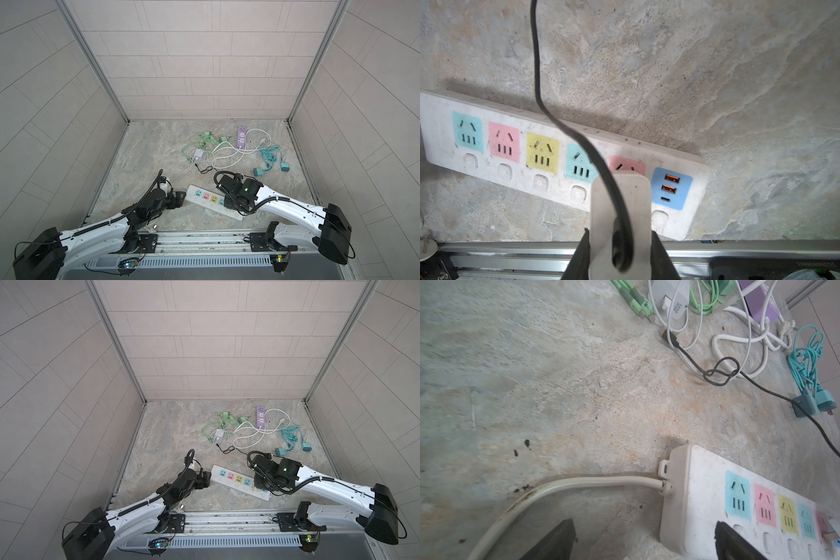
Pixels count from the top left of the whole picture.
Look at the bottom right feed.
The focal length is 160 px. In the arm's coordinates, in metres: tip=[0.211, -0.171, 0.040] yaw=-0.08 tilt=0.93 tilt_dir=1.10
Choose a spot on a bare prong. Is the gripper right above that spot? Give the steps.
Bare prong: at (830, 536)
Where the gripper would land: (621, 522)
Error right in the image ~ 0.274 m
Error up in the image ~ -0.026 m
Image right, in the arm's axes = (cos(yaw), sin(yaw)) = (cos(-0.08), sin(-0.08)) = (0.997, -0.080)
Image up, in the arm's axes = (-sin(yaw), cos(yaw)) = (0.080, 0.997)
Move = error right * image right + error up * image up = 0.274 * (0.997, -0.080) + (-0.026) * (0.080, 0.997) = (0.271, -0.048) m
New position = tip + move = (0.211, -0.171) + (0.271, -0.048) = (0.482, -0.219) m
Length of the move = sqrt(0.271**2 + (-0.048)**2) = 0.275 m
Lined up (within 0.02 m)? 0.275 >= 0.02, so no
